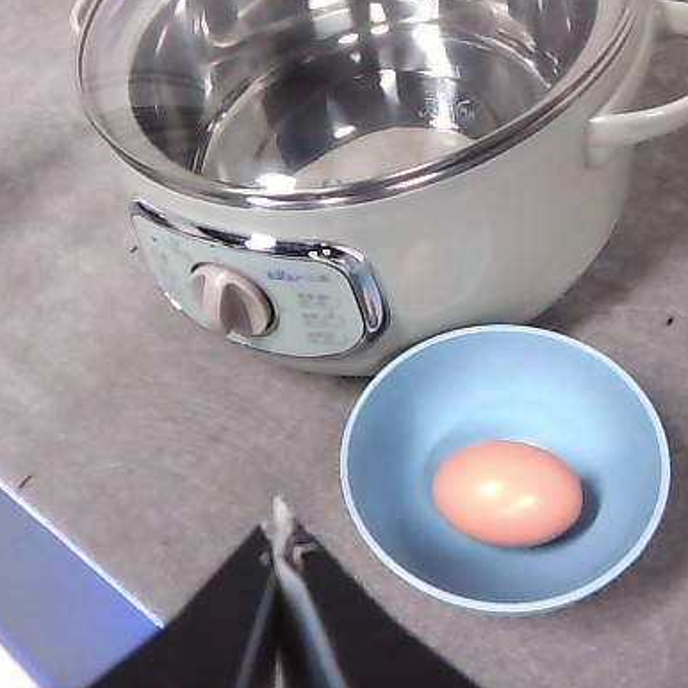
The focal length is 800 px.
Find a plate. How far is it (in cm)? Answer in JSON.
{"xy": [384, 478], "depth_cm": 34.2}
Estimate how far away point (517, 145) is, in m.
0.29
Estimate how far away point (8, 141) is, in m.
0.58
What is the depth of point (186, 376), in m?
0.43
